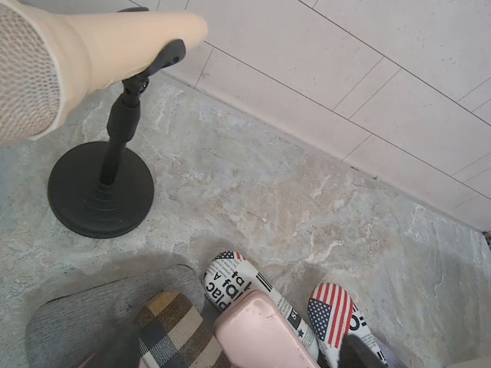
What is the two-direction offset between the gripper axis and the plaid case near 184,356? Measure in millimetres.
left by 49, down by 176
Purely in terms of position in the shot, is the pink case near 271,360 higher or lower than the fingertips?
lower
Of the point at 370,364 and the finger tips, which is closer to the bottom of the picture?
the point at 370,364
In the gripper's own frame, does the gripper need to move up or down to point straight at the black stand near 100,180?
down
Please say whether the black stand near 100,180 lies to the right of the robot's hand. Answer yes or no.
no
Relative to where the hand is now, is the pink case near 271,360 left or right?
right
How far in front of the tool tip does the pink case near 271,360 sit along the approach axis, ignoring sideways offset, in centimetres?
13.1
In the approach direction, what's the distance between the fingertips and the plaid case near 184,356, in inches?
4.2
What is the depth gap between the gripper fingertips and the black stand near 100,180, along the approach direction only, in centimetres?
24.0
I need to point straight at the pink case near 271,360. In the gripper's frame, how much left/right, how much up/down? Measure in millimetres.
right by 30, down by 219
